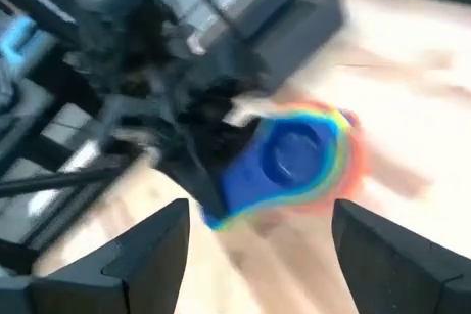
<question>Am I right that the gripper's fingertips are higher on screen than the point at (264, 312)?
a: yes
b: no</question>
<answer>a</answer>
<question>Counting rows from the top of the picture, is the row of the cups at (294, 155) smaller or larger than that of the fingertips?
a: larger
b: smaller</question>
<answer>b</answer>
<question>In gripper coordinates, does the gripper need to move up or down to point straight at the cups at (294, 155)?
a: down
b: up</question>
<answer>a</answer>
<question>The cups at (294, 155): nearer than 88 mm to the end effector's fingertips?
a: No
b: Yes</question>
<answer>a</answer>
